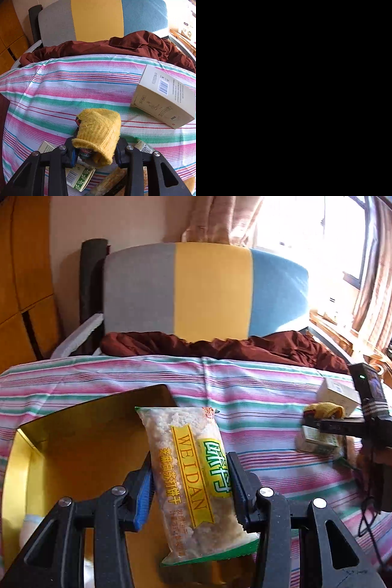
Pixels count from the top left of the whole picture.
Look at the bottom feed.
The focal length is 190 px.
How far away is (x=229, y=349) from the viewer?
463 millimetres

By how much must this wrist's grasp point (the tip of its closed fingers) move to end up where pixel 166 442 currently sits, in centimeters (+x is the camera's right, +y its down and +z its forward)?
(-1.4, -1.4, -1.9)

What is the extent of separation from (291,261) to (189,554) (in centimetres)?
120.7

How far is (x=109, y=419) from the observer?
27.9 centimetres

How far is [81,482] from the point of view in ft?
0.654

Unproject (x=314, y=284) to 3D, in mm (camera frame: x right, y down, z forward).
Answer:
(891, -830, 1002)

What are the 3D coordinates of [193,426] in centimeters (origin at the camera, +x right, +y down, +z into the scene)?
(-0.1, 2.2, 11.7)

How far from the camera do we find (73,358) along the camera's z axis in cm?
43.4

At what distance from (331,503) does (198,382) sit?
331mm

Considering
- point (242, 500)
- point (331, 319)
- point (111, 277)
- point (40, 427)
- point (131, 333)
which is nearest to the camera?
point (242, 500)

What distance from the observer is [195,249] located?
0.720m

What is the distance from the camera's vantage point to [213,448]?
0.353 ft

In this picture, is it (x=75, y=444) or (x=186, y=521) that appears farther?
(x=75, y=444)

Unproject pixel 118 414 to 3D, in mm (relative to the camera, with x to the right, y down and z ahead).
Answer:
(-126, 35, 281)

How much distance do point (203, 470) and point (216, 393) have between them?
10.53 inches

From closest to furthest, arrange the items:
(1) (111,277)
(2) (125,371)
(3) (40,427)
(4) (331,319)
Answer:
(3) (40,427)
(2) (125,371)
(1) (111,277)
(4) (331,319)

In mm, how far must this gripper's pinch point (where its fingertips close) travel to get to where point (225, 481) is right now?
39

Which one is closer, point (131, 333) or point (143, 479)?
point (143, 479)

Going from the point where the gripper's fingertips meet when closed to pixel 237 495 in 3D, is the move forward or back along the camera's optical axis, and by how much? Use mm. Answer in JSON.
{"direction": "back", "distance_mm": 46}

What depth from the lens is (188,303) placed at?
84.8 centimetres

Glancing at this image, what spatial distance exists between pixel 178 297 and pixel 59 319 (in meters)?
0.924

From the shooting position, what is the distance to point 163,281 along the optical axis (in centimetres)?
78.7

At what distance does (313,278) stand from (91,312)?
1.502 m

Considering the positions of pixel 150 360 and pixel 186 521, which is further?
pixel 150 360

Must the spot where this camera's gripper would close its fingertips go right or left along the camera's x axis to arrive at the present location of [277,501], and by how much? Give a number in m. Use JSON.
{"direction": "right", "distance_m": 0.040}

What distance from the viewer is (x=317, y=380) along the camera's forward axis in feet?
1.416

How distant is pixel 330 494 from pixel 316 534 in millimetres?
240
